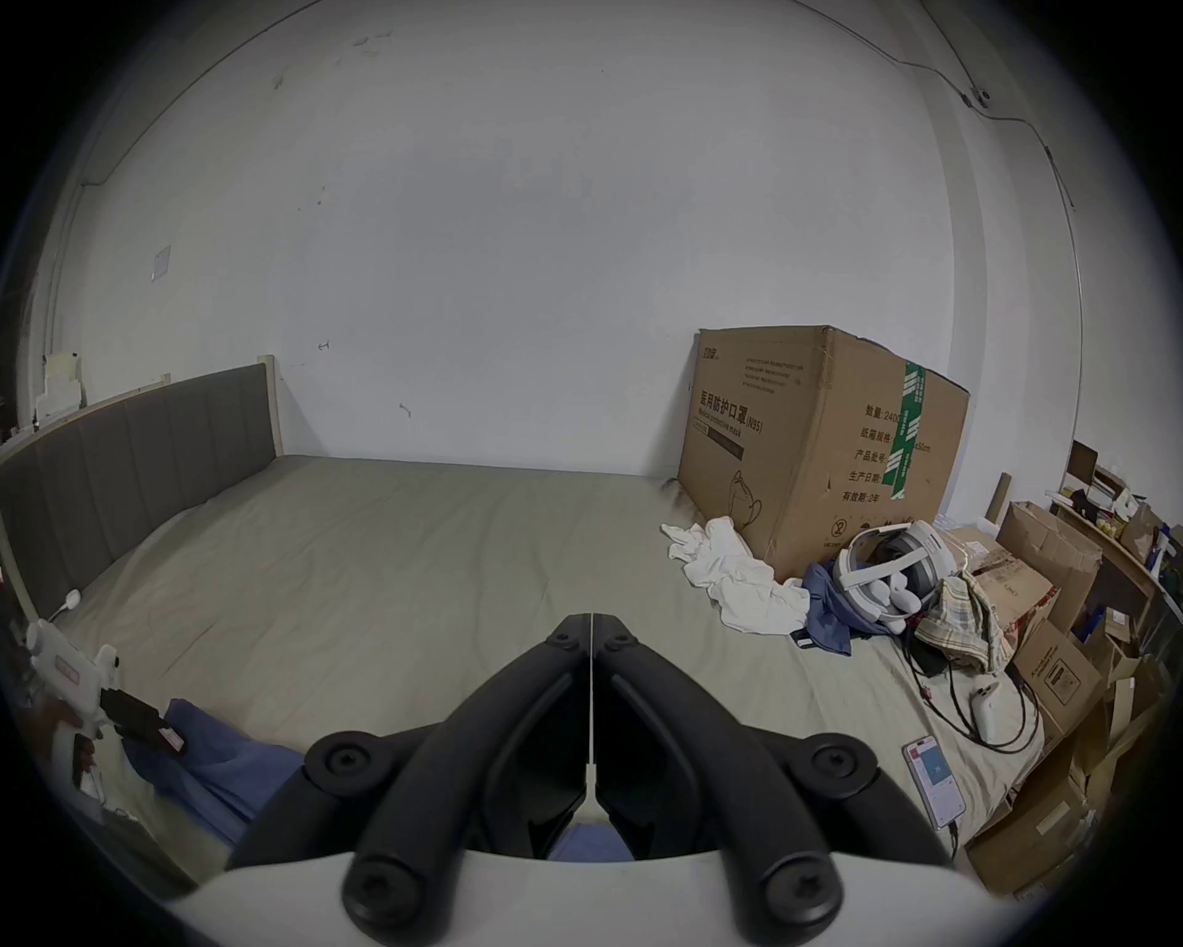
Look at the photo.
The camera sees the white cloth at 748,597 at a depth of 524 mm.
